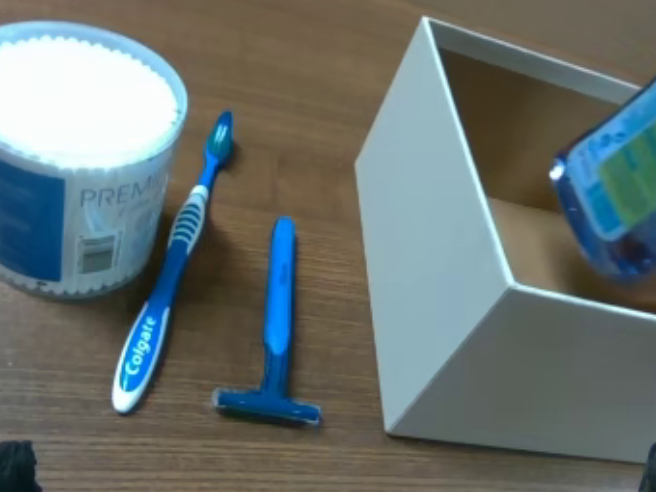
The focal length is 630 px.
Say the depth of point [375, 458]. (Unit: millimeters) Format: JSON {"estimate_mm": 256}
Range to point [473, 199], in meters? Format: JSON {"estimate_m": 0.236}
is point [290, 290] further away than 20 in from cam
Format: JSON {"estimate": false}
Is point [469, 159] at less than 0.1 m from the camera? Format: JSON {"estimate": false}
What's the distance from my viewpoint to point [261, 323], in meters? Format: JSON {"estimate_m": 0.284}
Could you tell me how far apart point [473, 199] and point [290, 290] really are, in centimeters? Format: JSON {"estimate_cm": 9.8}
